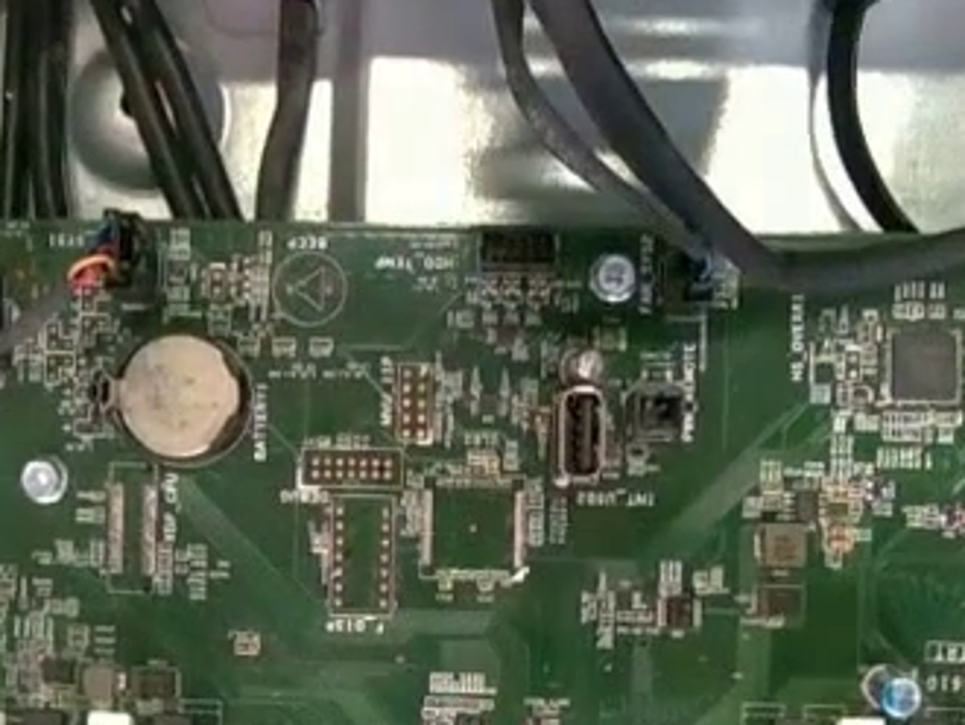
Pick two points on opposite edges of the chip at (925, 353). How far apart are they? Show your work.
Actual span ≈ 1.3 cm
Edges: (925, 325), (925, 401)
Apparent span = 401 - 325 = 76 px
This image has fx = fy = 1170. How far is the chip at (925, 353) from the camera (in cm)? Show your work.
Distance = focal length * actual span / apparent span = 1170 * 1.3 / 76 = 20.0 cm
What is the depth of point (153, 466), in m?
0.194
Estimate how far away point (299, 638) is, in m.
0.193
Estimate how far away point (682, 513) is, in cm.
19.2
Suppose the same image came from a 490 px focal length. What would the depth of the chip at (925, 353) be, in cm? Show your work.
Distance = focal length * actual span / apparent span = 490 * 1.3 / 76 = 8.4 cm
